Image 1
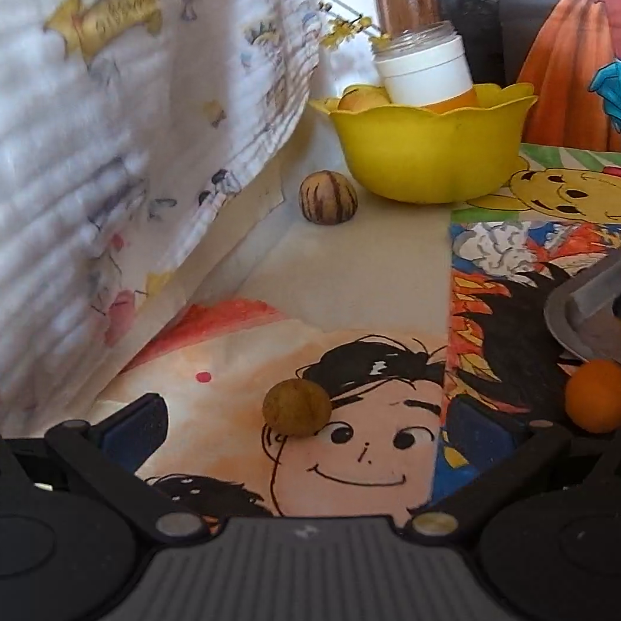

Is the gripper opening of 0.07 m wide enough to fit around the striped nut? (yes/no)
yes

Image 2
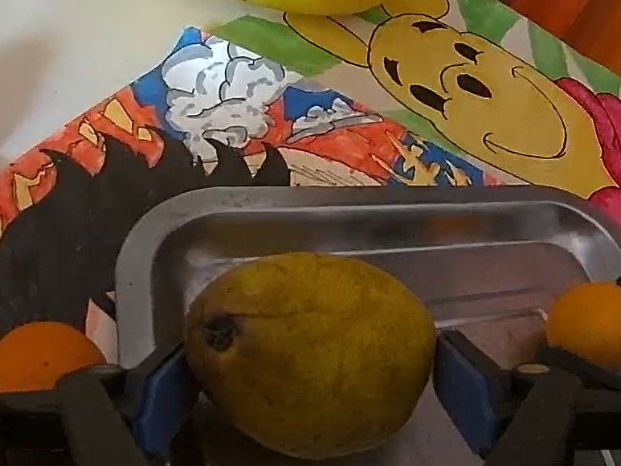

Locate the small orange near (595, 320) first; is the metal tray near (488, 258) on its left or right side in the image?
left

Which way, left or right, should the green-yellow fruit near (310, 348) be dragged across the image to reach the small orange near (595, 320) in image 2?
right

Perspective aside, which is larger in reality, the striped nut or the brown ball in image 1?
the striped nut

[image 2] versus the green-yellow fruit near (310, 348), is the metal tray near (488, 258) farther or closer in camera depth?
farther

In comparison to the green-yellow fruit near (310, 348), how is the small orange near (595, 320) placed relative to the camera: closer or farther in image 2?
farther

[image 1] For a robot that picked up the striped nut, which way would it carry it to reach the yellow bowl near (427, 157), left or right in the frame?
right

